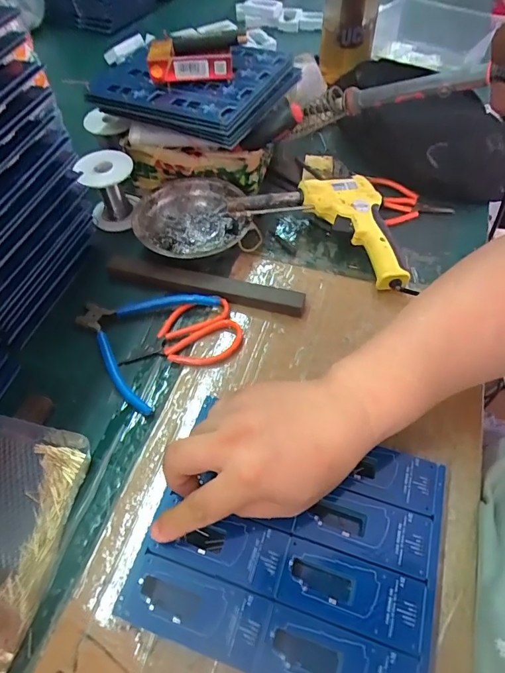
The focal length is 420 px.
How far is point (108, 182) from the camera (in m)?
0.460
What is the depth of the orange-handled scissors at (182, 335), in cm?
41.0
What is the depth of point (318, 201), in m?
0.441
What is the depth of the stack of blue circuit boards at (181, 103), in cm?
48.7
